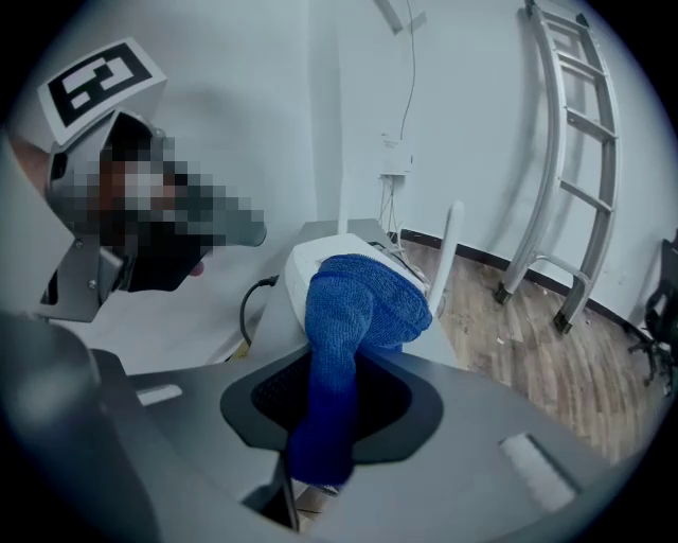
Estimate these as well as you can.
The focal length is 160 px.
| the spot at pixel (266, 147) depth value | 0.325 metres. |
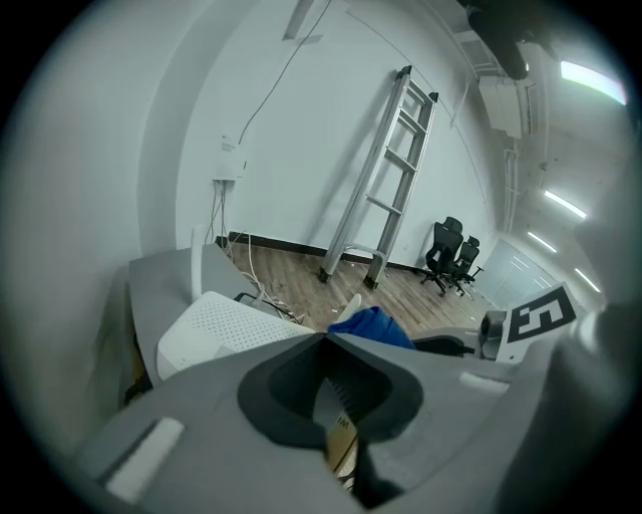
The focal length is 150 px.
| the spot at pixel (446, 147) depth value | 1.209 metres. |
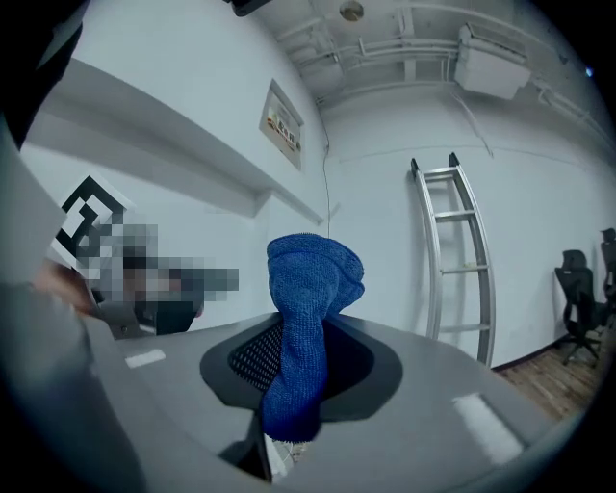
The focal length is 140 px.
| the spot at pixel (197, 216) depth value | 0.449 metres. |
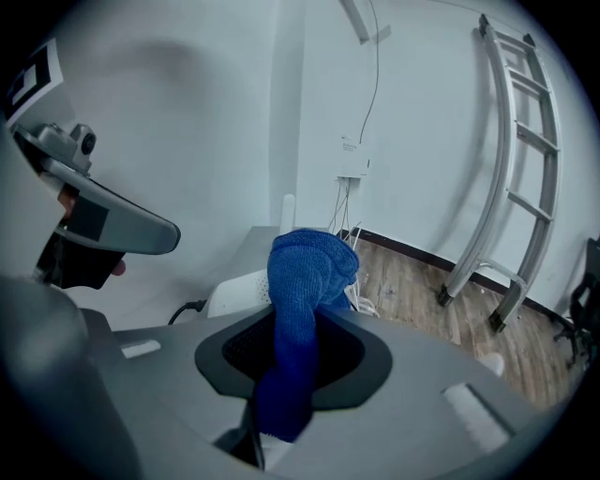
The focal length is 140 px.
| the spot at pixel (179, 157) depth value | 0.210 metres. |
